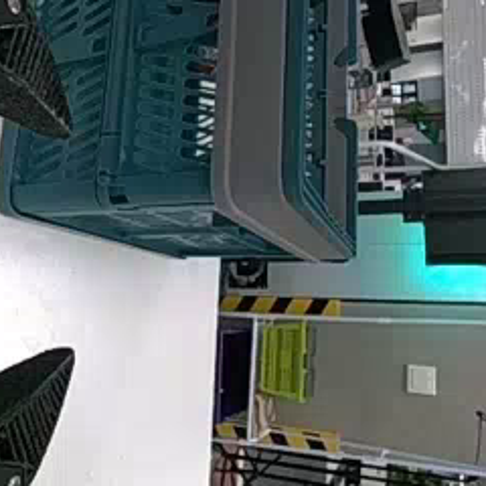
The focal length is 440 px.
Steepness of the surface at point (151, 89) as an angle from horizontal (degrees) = 88
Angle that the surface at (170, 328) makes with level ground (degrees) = 0
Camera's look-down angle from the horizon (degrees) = 20
